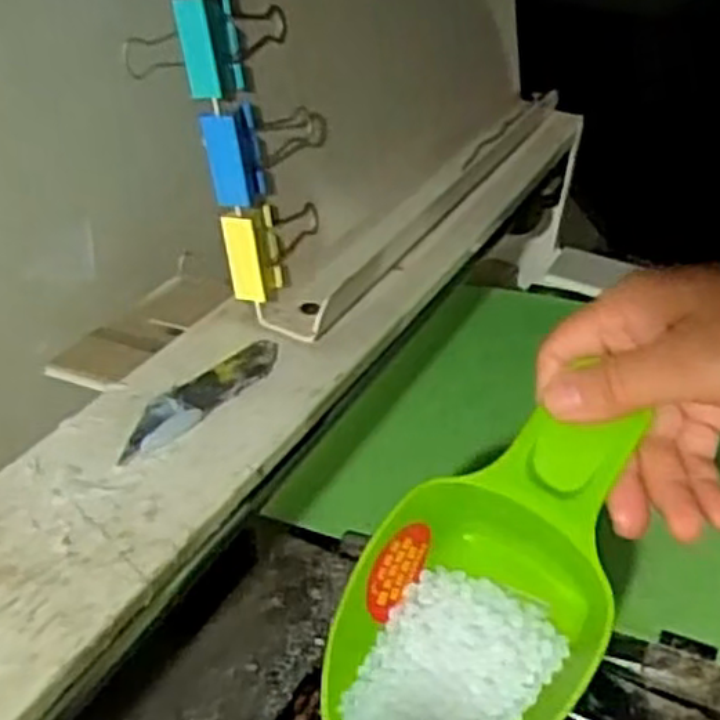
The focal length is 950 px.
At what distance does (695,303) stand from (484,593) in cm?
14.6

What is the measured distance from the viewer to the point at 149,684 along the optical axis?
0.39m

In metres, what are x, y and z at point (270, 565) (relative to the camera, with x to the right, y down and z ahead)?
(-0.043, 0.098, 0.449)

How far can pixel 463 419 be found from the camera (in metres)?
0.57

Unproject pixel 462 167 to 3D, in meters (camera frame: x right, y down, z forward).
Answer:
(0.063, -0.119, 0.587)

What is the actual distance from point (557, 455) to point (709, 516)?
0.06 meters

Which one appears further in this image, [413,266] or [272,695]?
[413,266]

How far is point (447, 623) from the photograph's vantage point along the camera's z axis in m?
0.38

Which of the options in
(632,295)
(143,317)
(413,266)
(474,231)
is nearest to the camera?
(632,295)

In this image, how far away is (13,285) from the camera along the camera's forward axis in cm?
69.6

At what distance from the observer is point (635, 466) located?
35.3 centimetres

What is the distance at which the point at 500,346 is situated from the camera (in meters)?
0.63

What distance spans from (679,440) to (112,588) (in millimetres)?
215

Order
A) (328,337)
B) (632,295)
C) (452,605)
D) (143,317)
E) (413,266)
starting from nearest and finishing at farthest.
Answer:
(632,295) < (452,605) < (328,337) < (413,266) < (143,317)

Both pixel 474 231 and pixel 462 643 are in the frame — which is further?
pixel 474 231

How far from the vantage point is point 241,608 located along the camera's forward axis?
0.43m

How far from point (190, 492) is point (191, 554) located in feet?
0.08

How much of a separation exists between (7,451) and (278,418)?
390 mm

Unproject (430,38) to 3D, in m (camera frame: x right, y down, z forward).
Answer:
(0.052, -0.236, 0.693)

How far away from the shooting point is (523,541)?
0.39m

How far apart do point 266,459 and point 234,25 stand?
0.18 meters

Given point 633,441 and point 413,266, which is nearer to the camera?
point 633,441

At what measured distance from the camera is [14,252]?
689mm
